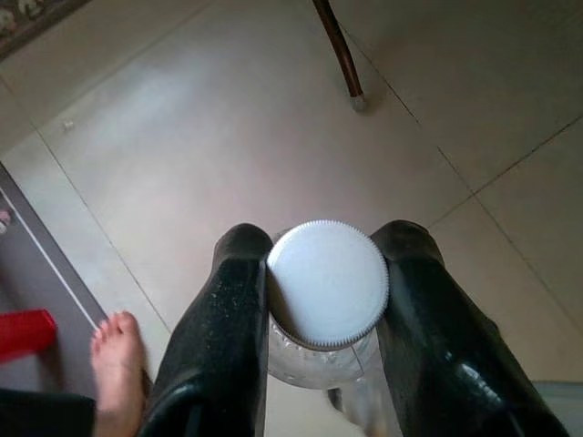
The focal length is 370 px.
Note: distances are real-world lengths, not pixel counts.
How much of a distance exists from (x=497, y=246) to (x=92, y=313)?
733 mm

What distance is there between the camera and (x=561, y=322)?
0.614 m

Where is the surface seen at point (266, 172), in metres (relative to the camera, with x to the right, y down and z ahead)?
(-0.049, -0.077, 0.657)

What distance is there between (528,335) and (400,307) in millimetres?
690

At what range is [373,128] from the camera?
65.1cm

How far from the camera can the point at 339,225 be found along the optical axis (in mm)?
83

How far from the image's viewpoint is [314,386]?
109mm

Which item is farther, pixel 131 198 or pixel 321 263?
pixel 131 198

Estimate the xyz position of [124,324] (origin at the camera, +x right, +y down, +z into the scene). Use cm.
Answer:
(-30.1, 19.3, 65.2)

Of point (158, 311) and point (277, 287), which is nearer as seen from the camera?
point (277, 287)

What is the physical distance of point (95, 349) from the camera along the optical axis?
0.650m

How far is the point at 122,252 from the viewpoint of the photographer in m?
0.667

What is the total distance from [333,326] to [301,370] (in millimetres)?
38

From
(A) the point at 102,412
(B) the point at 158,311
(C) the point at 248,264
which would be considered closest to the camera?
(C) the point at 248,264

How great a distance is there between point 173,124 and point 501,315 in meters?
0.668

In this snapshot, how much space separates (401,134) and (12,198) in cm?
73.5

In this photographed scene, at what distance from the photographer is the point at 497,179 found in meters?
0.640

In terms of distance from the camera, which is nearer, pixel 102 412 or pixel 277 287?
pixel 277 287

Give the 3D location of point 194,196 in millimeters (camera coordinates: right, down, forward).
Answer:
(-178, -35, 663)

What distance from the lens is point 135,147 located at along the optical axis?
26.74 inches

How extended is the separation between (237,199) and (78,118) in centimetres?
34.3

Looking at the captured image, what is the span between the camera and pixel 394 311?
0.071 metres

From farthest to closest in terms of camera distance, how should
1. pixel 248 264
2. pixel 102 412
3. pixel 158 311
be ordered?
pixel 158 311 > pixel 102 412 > pixel 248 264
